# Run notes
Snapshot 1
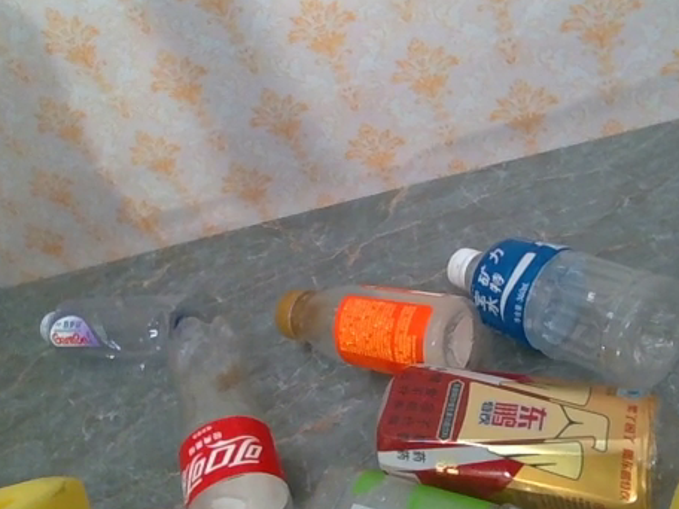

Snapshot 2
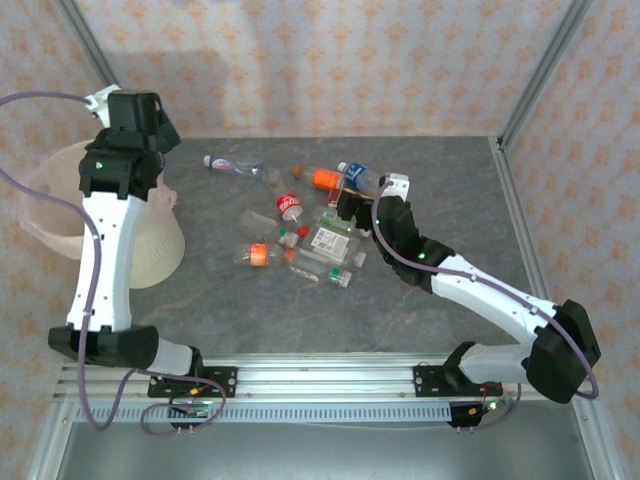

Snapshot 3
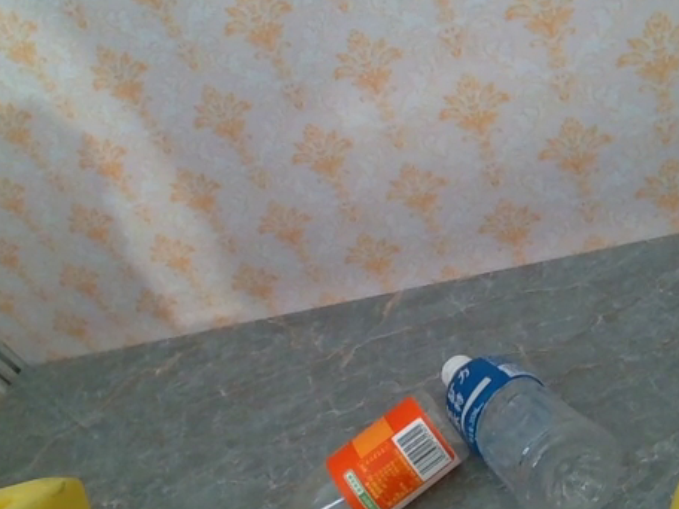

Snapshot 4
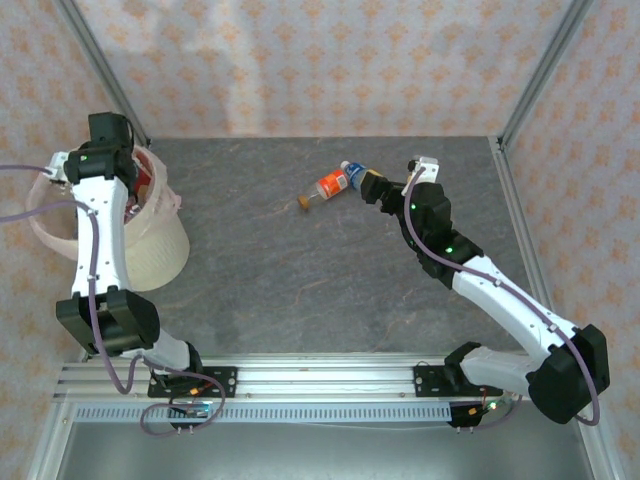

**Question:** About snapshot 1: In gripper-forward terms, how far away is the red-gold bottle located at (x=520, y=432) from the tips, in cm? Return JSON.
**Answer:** {"value_cm": 15.6}

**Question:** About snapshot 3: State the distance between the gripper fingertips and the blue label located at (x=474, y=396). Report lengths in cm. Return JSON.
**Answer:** {"value_cm": 30.3}

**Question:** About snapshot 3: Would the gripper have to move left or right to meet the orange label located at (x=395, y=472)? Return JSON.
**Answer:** {"value": "right"}

